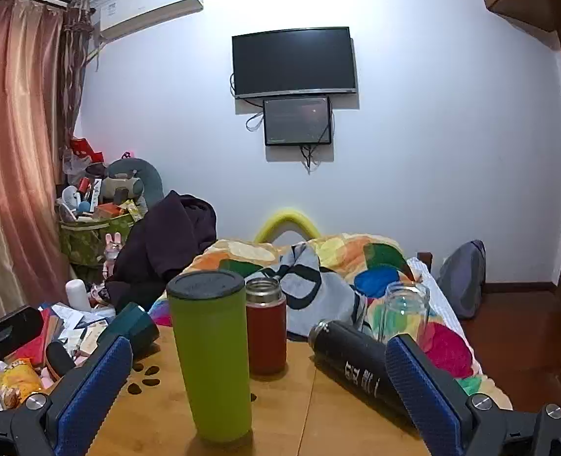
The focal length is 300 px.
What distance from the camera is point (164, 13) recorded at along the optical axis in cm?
167.4

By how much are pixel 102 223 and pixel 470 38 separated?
2.726 meters

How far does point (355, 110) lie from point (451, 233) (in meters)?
1.010

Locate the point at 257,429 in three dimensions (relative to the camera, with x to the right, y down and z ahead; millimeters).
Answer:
(-21, 221, 280)

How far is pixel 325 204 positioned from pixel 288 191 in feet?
0.811

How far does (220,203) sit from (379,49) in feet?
4.866

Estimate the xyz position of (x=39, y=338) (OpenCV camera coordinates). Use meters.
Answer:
(-0.748, 0.330, 0.673)

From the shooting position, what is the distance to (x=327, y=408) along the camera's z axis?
312 millimetres

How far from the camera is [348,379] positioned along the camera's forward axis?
0.367 metres

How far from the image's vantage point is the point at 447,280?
1675 mm

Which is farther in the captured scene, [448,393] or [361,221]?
[361,221]

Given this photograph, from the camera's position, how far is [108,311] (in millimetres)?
958

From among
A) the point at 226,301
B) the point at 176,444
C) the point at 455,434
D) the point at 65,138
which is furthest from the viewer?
the point at 65,138

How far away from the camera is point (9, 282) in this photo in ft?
3.971

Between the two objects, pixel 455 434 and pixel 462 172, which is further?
pixel 462 172

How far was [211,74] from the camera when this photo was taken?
1.812m

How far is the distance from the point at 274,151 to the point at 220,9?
3.680ft

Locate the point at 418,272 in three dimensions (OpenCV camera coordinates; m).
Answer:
(0.545, 0.165, 1.097)

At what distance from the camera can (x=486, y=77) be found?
149.9 centimetres

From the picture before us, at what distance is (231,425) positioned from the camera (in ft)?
0.783

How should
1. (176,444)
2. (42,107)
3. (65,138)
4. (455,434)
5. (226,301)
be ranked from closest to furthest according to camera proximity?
(455,434), (226,301), (176,444), (42,107), (65,138)

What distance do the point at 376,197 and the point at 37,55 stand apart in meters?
2.624
